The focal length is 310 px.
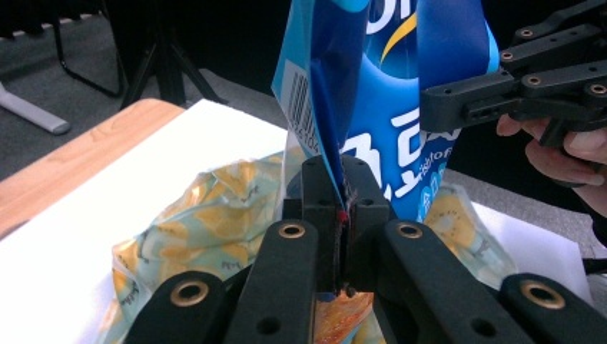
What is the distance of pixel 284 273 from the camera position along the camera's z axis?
61 mm

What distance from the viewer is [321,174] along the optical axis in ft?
0.330

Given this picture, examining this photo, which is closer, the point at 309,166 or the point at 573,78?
the point at 309,166

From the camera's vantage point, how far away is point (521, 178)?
1.157m

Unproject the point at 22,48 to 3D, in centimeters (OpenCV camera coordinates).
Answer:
(-148.7, -65.6, 163.3)

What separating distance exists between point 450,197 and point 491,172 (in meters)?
1.102

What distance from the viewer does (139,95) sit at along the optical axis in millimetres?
1264

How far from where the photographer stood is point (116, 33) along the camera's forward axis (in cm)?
117.8

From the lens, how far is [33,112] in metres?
1.250

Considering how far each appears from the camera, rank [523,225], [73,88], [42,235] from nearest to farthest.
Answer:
1. [42,235]
2. [523,225]
3. [73,88]

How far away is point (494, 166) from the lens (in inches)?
45.57

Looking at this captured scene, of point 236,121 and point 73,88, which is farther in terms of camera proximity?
point 73,88

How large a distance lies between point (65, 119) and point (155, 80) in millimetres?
405

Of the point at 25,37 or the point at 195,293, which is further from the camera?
the point at 25,37

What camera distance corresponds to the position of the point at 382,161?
138mm

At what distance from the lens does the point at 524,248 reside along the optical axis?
33.1cm

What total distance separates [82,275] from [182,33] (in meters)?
1.350

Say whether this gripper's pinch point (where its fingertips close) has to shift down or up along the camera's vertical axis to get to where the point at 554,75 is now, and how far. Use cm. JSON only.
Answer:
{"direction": "up", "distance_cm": 5.1}

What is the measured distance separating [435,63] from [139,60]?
1404 mm

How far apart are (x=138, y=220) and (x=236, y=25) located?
120.8 cm

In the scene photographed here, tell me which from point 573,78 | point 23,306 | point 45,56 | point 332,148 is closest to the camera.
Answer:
point 332,148

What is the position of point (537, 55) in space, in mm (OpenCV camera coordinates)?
(116, -58, 153)

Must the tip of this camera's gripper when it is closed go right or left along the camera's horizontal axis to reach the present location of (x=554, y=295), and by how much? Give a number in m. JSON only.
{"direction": "right", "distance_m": 0.037}

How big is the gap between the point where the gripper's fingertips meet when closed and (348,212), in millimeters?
30

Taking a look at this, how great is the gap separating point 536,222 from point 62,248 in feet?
4.658

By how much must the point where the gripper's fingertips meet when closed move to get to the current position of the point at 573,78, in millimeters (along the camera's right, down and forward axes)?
(108, -49, 21)

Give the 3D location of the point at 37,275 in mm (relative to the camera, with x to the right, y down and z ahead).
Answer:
(-212, 82, 246)
